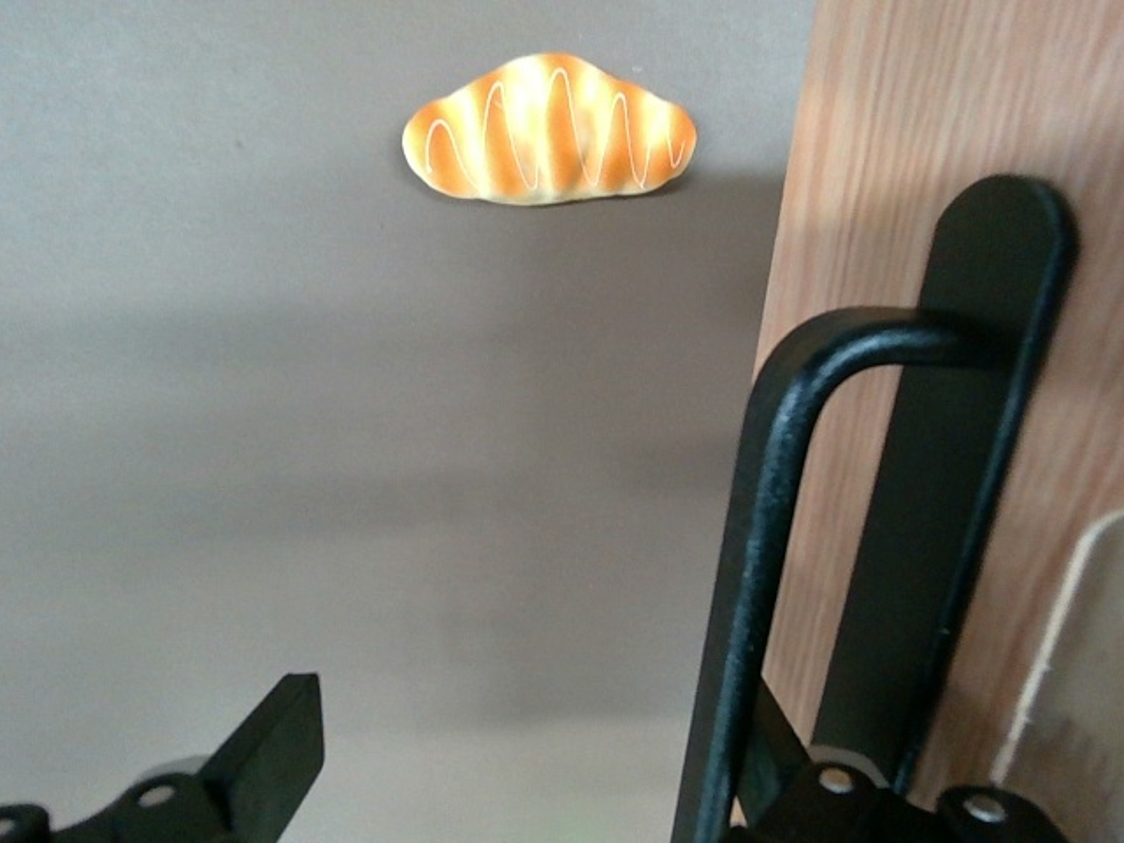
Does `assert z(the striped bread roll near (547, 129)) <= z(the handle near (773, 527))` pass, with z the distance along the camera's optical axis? No.
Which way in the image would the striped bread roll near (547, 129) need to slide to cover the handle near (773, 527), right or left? Right.
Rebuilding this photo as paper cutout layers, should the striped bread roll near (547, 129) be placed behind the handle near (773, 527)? Yes.
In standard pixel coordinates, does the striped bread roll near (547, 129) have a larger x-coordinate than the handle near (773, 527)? No.
